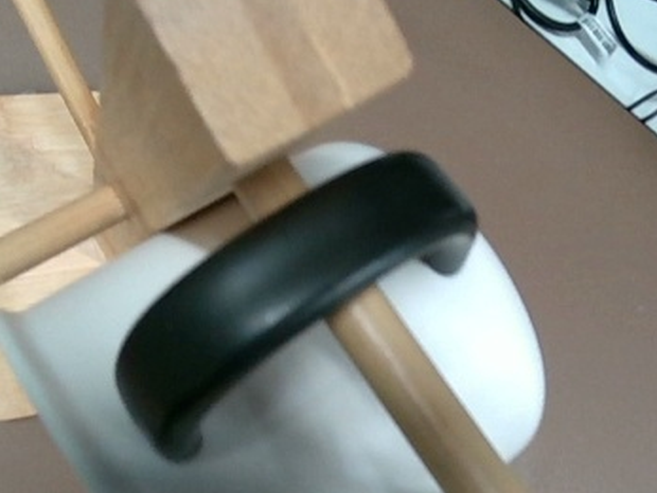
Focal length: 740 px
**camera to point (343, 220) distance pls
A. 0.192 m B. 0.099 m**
B. 0.099 m

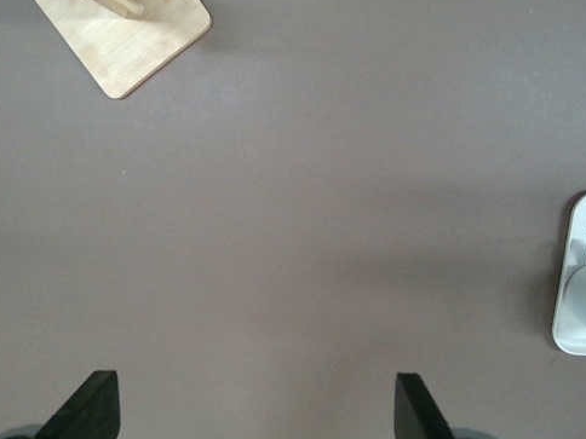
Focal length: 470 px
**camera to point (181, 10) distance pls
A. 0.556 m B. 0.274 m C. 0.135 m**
A. 0.556 m

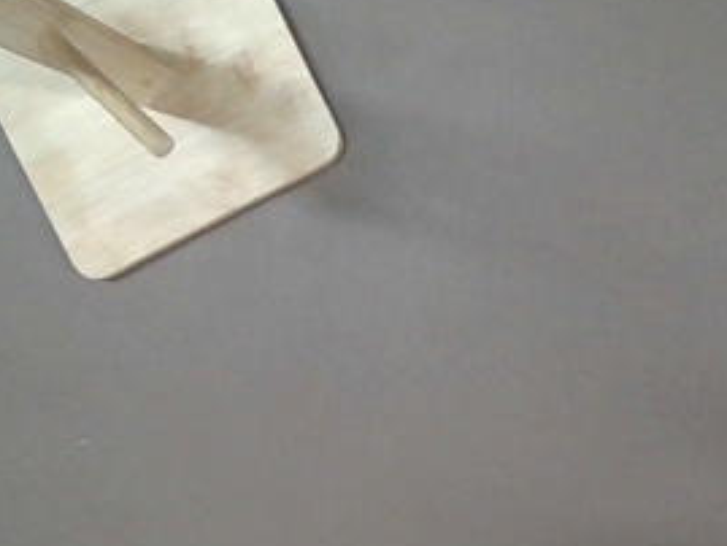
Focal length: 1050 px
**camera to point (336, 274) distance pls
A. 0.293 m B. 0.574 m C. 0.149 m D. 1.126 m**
B. 0.574 m

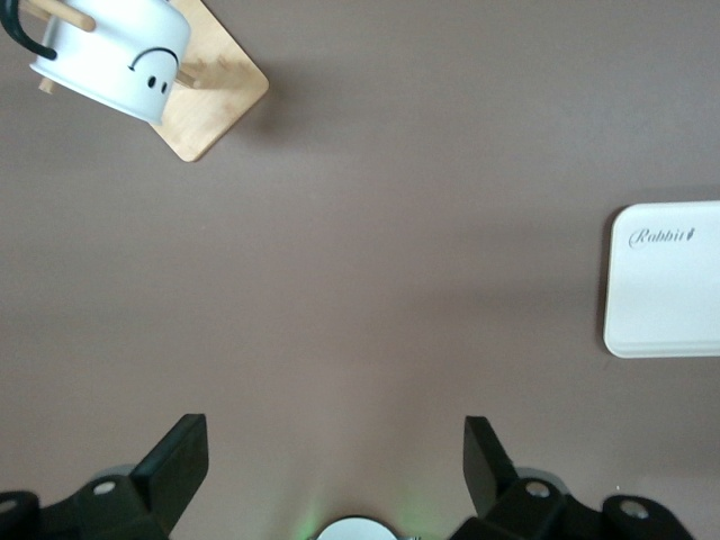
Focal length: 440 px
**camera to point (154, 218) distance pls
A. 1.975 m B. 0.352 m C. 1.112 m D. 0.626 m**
D. 0.626 m

